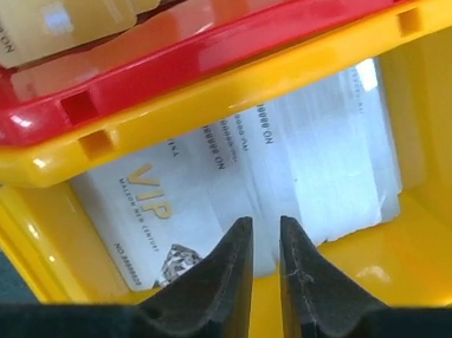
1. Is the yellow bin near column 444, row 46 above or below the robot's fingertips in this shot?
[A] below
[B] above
[B] above
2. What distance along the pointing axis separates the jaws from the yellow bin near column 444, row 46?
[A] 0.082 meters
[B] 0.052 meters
[B] 0.052 meters
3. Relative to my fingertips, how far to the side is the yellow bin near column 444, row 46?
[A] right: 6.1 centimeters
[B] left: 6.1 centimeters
[A] right: 6.1 centimeters
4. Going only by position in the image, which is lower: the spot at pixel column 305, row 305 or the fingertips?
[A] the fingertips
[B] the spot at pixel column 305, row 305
[B] the spot at pixel column 305, row 305
